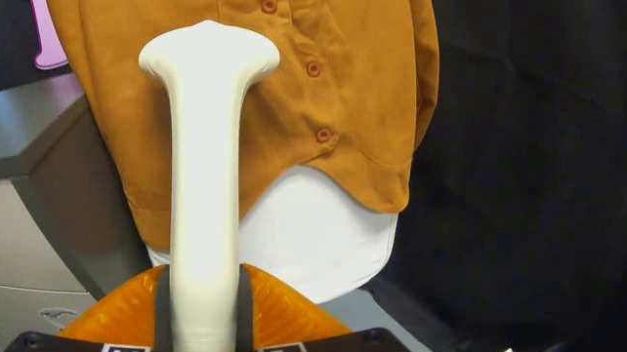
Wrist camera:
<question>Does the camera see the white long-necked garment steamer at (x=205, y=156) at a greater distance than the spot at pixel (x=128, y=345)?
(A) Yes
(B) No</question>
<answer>(A) Yes</answer>
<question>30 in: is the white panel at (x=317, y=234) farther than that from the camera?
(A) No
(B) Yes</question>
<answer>(A) No</answer>
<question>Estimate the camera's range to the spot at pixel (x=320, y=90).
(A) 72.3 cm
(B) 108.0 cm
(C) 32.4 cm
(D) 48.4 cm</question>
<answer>(C) 32.4 cm</answer>
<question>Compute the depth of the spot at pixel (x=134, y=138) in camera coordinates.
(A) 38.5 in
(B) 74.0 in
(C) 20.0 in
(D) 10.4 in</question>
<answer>(D) 10.4 in</answer>
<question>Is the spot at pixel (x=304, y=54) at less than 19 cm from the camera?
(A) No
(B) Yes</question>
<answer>(A) No</answer>
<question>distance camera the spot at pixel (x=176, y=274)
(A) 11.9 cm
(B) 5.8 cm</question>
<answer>(A) 11.9 cm</answer>
